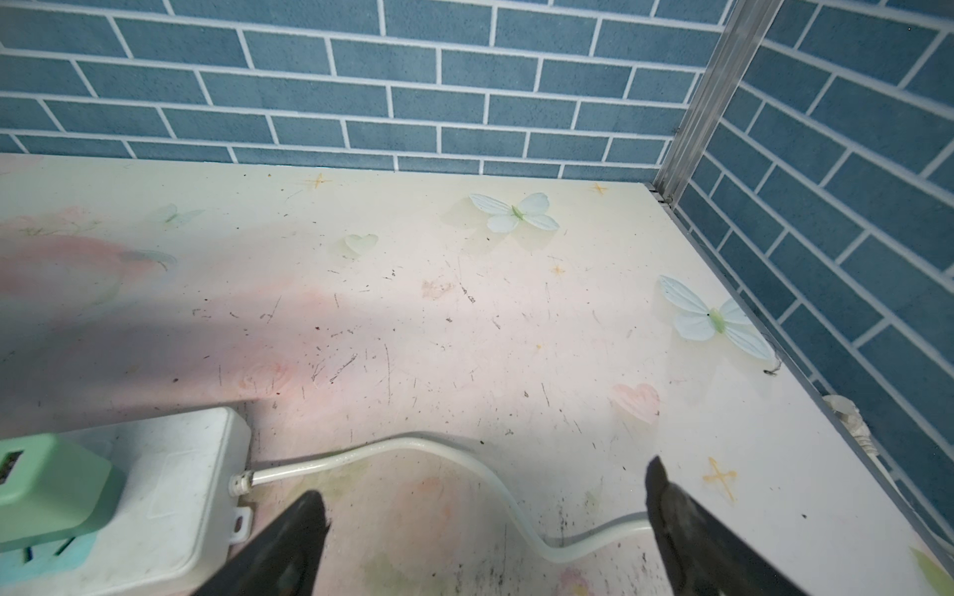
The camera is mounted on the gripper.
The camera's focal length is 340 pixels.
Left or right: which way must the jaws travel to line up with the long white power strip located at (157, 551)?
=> left
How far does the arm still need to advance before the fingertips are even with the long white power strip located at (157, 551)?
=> about 29 mm
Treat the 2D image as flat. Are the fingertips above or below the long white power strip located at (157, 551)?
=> above
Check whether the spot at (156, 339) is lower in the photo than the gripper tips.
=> no
